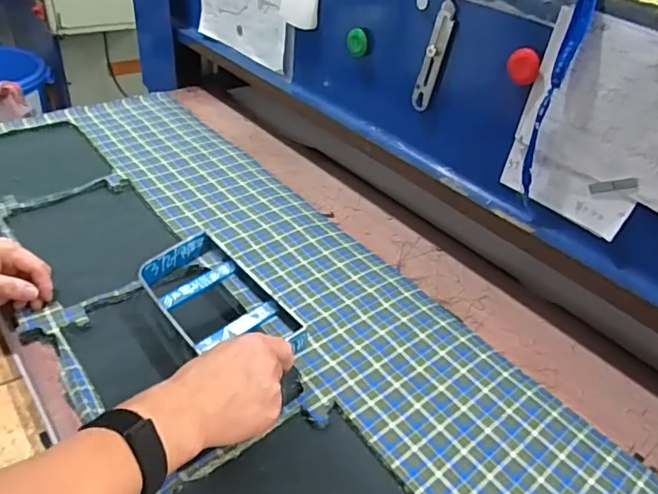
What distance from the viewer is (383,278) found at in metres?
0.70

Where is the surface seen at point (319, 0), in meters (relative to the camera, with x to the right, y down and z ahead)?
(-0.015, -0.391, 0.805)

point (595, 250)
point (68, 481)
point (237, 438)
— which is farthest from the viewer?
point (595, 250)

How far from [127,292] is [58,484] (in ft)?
1.19

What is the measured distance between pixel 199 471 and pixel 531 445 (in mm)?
331

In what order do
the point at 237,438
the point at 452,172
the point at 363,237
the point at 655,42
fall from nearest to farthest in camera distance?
the point at 237,438 < the point at 655,42 < the point at 452,172 < the point at 363,237

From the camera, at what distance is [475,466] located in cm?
49.8

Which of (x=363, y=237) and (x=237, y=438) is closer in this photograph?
(x=237, y=438)

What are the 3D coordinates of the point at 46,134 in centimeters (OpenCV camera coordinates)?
(-53.3, -21.1, 95.6)

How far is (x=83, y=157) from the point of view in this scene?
2.936 feet

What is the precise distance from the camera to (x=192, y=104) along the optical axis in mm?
1108

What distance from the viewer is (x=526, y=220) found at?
2.121 feet

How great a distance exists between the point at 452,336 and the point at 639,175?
27.1 centimetres

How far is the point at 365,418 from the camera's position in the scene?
527mm

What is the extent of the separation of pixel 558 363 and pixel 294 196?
464mm

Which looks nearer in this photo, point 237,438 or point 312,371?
point 237,438

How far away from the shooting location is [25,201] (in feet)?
2.55

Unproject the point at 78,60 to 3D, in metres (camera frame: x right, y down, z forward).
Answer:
(-1.073, -0.795, 2.165)

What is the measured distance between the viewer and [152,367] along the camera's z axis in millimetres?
566

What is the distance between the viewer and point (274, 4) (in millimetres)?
884

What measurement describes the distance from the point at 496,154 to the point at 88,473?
1.863ft

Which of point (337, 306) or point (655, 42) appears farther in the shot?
point (337, 306)

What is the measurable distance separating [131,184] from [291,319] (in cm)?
43.4
